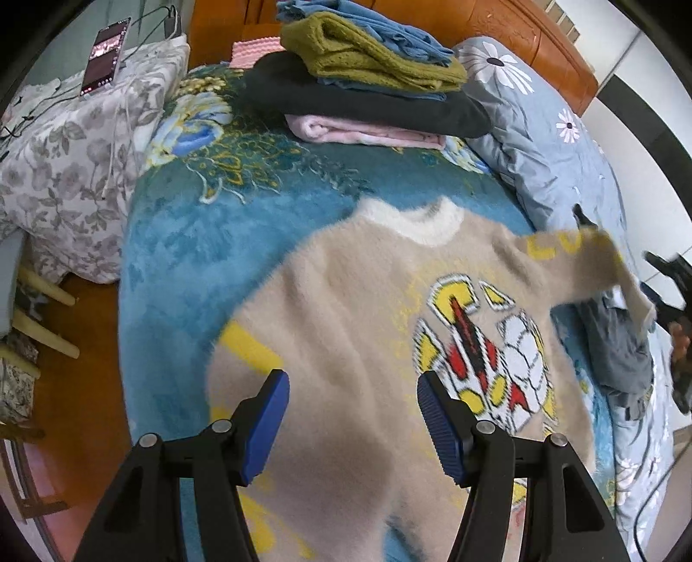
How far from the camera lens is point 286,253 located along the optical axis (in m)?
0.249

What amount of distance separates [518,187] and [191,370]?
0.657 m

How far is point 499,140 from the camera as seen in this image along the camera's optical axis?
1.473 feet

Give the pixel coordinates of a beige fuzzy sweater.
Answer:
[359, 311]

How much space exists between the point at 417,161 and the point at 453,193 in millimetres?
85

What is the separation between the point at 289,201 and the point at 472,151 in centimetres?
48.6

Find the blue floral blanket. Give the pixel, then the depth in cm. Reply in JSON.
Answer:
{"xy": [194, 242], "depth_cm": 22.4}

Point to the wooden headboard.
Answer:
(519, 26)

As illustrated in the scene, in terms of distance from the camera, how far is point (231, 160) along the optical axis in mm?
279

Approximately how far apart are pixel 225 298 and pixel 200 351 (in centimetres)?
5.2

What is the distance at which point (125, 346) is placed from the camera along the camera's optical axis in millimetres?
165

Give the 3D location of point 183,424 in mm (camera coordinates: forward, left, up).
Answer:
(158, 126, -94)

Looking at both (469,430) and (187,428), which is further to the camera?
(187,428)

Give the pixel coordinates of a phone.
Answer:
[104,56]

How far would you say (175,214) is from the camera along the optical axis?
22.9cm

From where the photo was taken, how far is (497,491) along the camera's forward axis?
47mm

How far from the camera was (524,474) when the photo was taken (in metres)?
0.059

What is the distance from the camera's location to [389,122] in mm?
348

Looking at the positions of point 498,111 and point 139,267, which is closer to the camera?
point 139,267

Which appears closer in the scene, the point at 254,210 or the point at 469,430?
the point at 469,430

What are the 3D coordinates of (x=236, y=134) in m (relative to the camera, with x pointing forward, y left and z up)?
(0.300, 0.161, 0.239)
